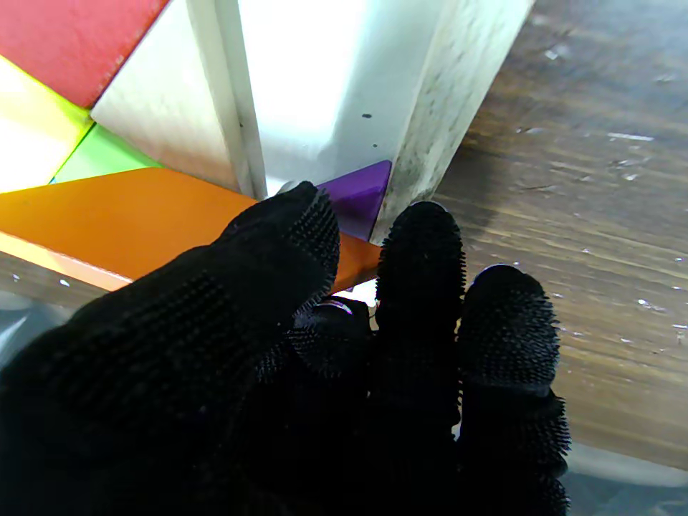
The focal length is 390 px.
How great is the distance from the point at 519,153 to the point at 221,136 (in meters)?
0.064

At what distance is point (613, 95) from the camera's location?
71mm

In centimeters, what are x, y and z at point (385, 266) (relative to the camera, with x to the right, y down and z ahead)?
(1.1, 0.3, 10.6)

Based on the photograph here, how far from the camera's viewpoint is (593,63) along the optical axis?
67 millimetres

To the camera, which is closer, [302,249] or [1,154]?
[302,249]

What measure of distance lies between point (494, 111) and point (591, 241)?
0.052 meters

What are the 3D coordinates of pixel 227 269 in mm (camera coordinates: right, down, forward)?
(-21, 2, 67)

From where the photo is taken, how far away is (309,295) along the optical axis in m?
0.079

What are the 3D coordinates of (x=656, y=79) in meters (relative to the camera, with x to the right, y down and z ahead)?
(0.049, -0.028, 0.067)

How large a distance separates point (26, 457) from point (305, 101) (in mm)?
72

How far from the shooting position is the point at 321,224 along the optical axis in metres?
0.087

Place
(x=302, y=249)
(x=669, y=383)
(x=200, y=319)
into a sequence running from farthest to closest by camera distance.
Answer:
(x=669, y=383), (x=302, y=249), (x=200, y=319)

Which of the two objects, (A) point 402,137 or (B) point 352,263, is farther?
(B) point 352,263

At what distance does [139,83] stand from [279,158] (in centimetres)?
3.3

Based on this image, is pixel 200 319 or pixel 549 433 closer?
pixel 200 319

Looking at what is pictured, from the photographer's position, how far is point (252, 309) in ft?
0.219

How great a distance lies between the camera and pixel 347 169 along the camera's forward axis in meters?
0.097

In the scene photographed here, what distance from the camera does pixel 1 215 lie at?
0.093 meters

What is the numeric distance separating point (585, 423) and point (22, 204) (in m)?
0.367

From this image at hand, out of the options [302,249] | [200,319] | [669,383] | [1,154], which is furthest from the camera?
[669,383]

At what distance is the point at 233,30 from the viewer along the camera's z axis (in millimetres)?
67

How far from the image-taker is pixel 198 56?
0.069m
